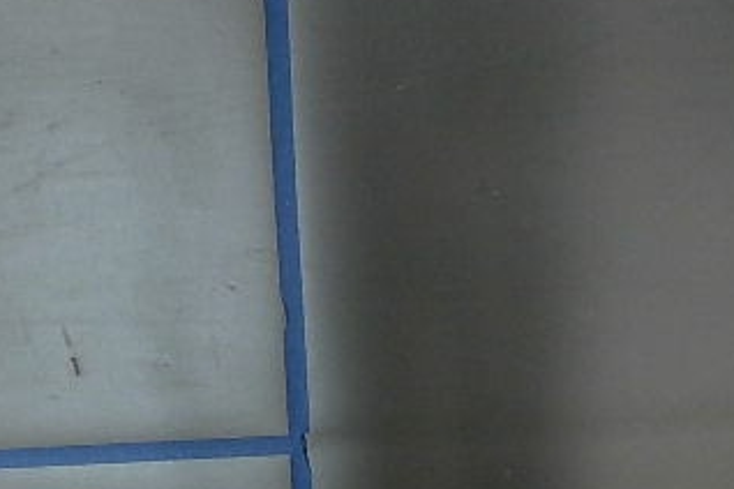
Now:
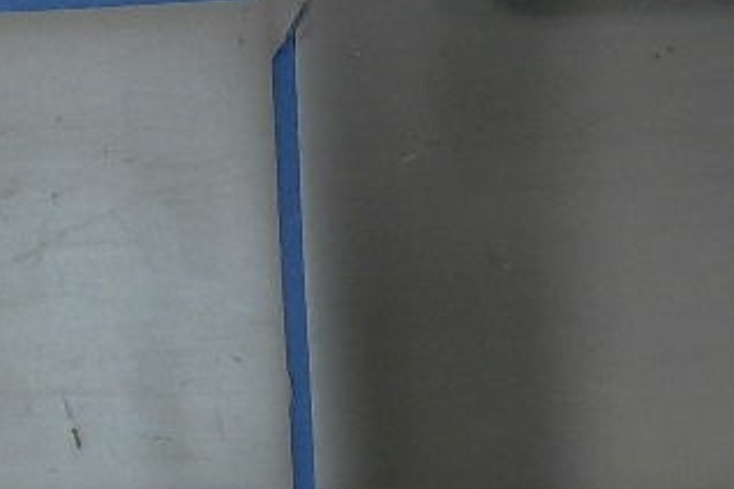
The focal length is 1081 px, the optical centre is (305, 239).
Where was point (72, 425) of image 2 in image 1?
[71, 353]
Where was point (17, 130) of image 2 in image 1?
[13, 61]
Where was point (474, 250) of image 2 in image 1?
[464, 178]
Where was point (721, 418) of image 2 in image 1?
[706, 343]
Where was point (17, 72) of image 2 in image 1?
[12, 3]
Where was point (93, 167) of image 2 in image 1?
[89, 97]
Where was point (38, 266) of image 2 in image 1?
[35, 196]
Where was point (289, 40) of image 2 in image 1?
out of view
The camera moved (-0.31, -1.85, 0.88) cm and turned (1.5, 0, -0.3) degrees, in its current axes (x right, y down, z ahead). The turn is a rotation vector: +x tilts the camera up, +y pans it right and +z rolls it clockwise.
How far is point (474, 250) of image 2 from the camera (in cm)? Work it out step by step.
In image 1: (464, 178)
Lens distortion: small
Corrected for the turn = (464, 178) rotated by (-1.5, 0, 0.3) degrees = (464, 207)
Parallax in y = 207 − 250 = -43 px
Pixels from centre = 207 − 239 = -32 px
Depth = (focal length × move down − pixels from centre × move ahead) ÷ parallax = (1081 × (-1.85) − (-32) × 0.88) ÷ (-43) = (-1999.85 − (-28.16)) ÷ (-43) = -1971.69 ÷ (-43) = 45.9 cm
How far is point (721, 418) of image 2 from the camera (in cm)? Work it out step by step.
In image 1: (706, 343)
Lens distortion: small
Corrected for the turn = (706, 343) rotated by (-1.5, 0, 0.3) degrees = (707, 374)
Parallax in y = 374 − 418 = -44 px
Pixels from centre = 374 − 239 = 135 px
Depth = (focal length × move down − pixels from centre × move ahead) ÷ parallax = (1081 × (-1.85) − 135 × 0.88) ÷ (-44) = (-1999.85 − 118.8) ÷ (-44) = -2118.65 ÷ (-44) = 48.2 cm
